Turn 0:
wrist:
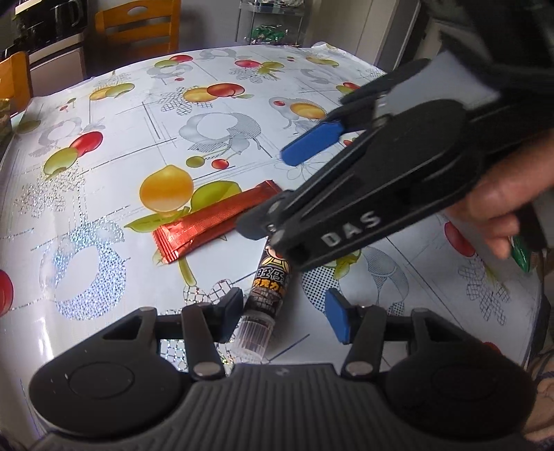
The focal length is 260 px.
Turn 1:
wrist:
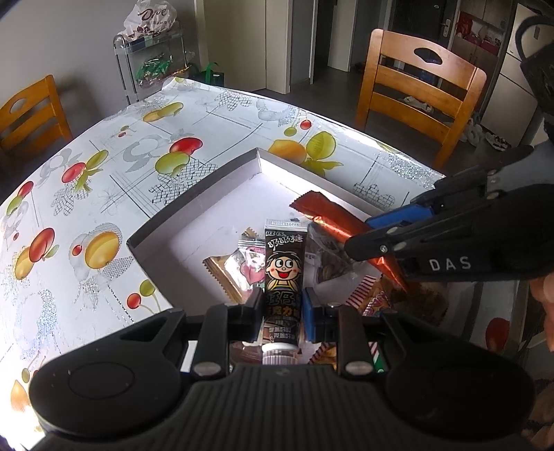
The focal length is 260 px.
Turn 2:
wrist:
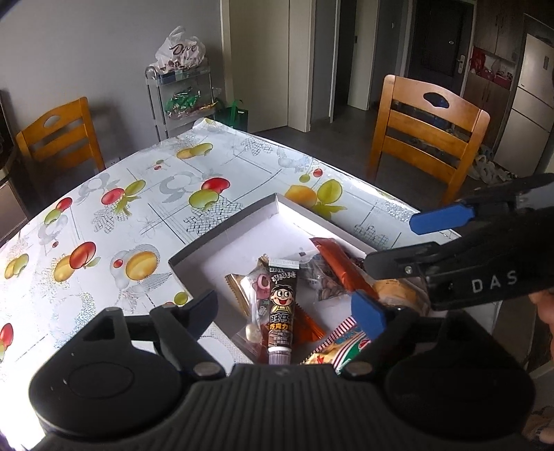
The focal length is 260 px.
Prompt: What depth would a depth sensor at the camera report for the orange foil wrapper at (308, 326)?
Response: approximately 10.3 in

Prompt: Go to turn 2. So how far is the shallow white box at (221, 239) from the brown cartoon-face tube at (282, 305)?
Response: approximately 5.7 in

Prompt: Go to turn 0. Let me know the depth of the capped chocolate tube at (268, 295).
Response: approximately 5.9 in

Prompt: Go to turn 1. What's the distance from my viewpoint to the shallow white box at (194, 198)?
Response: approximately 10.6 in

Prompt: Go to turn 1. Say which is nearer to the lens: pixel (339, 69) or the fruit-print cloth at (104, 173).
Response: the fruit-print cloth at (104, 173)

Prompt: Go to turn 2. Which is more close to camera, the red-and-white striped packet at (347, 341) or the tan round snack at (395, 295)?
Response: the red-and-white striped packet

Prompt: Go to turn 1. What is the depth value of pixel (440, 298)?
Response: approximately 7.4 in

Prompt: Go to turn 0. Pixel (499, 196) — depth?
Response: approximately 3.2 in

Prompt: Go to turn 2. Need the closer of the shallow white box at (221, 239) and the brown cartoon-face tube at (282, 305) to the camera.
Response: the brown cartoon-face tube

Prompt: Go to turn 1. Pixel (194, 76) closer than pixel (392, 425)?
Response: nope

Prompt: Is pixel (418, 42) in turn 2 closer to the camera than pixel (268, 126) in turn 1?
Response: nope

